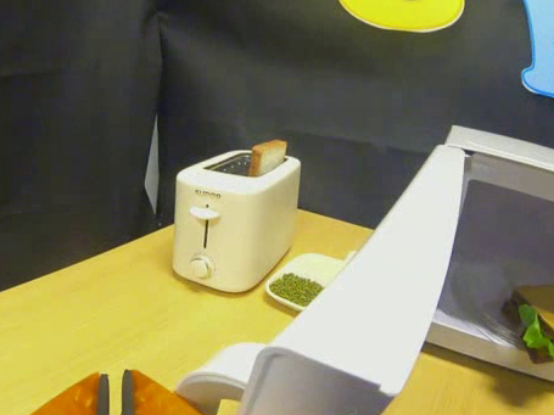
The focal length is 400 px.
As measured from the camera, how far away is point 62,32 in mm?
688

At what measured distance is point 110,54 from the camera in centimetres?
80.1

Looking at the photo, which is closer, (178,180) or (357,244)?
(178,180)

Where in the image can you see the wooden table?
[61, 338]

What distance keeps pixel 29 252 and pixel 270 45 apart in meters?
0.773

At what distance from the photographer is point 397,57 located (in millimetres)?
743

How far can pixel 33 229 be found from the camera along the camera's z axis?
0.749m

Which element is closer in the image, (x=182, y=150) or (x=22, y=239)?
(x=22, y=239)

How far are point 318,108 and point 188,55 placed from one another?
0.377 metres

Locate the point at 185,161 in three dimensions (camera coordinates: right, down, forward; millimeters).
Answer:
(-235, -140, 1021)

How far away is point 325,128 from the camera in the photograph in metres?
0.845

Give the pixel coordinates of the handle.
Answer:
[217,381]

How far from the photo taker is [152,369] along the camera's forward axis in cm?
34.7

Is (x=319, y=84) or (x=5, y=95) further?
(x=319, y=84)

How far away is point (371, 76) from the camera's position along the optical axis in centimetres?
77.6

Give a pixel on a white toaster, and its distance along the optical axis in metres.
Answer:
[234, 219], 0.454 metres

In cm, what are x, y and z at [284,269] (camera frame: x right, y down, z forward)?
(1.3, 9.9, 56.3)

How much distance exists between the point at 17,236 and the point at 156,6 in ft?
2.484

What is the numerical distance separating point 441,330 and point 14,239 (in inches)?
32.12

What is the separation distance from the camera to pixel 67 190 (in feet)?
2.628
